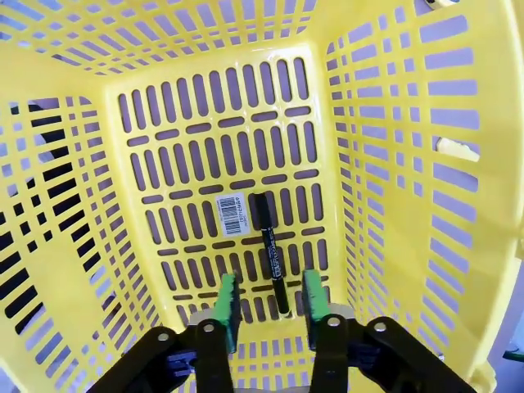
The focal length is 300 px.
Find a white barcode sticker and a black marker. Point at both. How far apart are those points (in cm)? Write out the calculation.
White barcode sticker: at (233, 214), depth ≈ 25.9 cm
Black marker: at (270, 256), depth ≈ 26.0 cm
Difference in the image plane ≈ 4.9 cm
Depth difference = 26.0 - 25.9 = 0.1 cm
Straight-line distance = √(difference in the image plane² + depth difference²) = √(4.9² + 0.1²) = 4.9 cm
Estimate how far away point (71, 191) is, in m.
0.18
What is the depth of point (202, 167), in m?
0.25
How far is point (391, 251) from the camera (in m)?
0.17
